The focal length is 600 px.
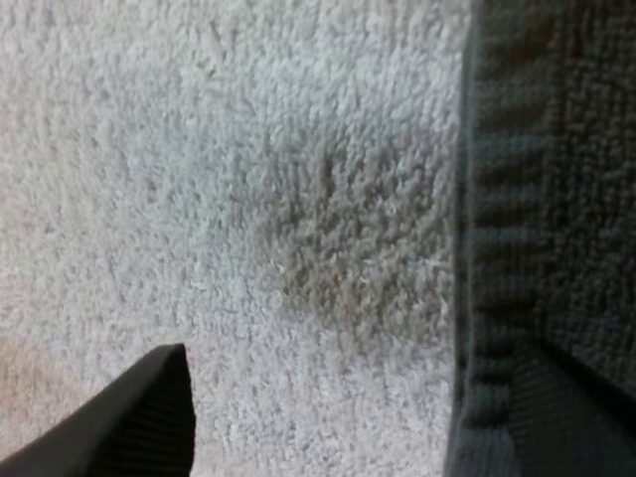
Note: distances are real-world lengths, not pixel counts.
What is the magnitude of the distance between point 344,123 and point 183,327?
0.085 metres

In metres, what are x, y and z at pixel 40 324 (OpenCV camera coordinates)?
(-0.104, 0.028, 0.222)

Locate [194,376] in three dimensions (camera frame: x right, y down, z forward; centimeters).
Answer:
(-4.1, 4.0, 18.9)

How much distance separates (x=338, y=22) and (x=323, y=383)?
0.091 metres

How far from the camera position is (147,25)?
6.27 inches

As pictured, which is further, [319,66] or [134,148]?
[134,148]

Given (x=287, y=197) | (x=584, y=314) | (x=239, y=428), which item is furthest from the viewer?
(x=239, y=428)

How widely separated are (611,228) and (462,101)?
1.50 inches

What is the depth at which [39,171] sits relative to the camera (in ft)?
0.651

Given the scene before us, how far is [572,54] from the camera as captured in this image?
0.112 meters

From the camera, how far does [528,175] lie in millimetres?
121

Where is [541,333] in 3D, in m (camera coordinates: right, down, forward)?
(0.046, 0.018, 0.130)

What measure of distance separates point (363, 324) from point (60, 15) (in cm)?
12.3

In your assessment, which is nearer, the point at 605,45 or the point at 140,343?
the point at 605,45

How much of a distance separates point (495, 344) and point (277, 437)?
0.076 m

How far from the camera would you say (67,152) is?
0.189 metres

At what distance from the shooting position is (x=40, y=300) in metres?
0.218

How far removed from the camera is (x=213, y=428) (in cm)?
19.1

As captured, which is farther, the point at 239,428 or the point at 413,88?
the point at 239,428

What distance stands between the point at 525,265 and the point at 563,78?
3.8 cm

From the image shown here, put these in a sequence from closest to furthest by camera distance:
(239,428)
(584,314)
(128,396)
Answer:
1. (128,396)
2. (584,314)
3. (239,428)

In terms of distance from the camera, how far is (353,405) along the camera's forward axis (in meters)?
0.161

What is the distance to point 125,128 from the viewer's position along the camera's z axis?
0.570 ft
